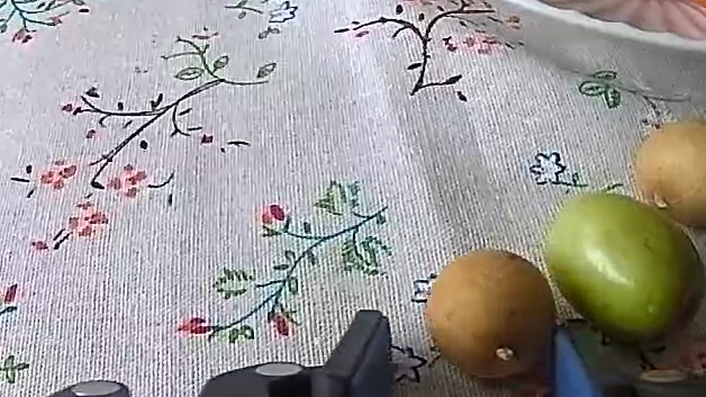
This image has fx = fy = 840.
Suppose a robot drags the small round brown fruit @ (491, 310) a little to the right. Relative to the image, is that toward the centre or away from the centre?
away from the centre
Is the list [the small round brown fruit @ (491, 310), the light green fruit @ (628, 270)] already sorted by image x from smallest to largest, with x growing rightward?
yes
